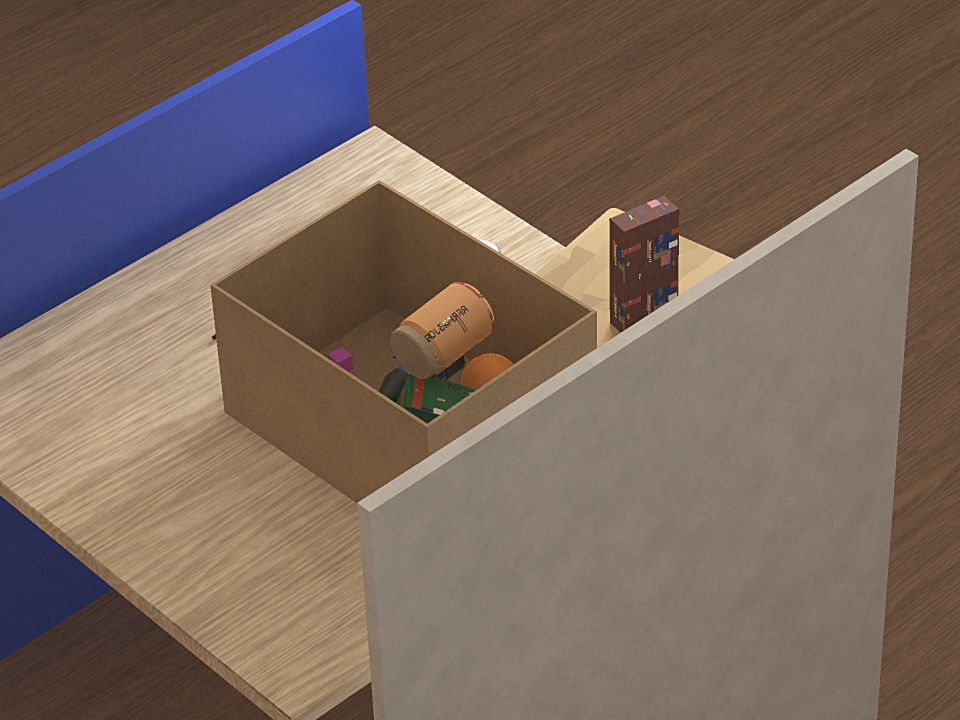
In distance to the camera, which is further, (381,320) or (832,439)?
(381,320)

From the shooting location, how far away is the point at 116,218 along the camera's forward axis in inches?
176.19

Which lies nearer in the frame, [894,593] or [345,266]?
[345,266]

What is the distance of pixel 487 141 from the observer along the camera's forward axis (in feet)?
18.656

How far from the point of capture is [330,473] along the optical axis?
13.544 ft

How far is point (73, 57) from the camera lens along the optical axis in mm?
5920

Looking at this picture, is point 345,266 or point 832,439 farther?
point 345,266

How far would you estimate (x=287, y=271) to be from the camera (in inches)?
165.72

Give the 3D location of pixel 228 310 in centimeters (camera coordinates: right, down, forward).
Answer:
(-32.3, -6.4, 411.2)

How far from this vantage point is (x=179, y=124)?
4.473m

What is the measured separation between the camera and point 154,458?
165.08 inches

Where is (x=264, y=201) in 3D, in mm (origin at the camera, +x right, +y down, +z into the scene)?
(-310, -228, 4599)

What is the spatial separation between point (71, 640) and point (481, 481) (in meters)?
1.429

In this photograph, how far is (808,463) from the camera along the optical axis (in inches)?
158.02

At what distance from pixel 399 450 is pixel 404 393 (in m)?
0.129

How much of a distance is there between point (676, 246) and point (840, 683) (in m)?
0.639

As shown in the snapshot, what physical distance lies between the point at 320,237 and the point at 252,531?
415 mm
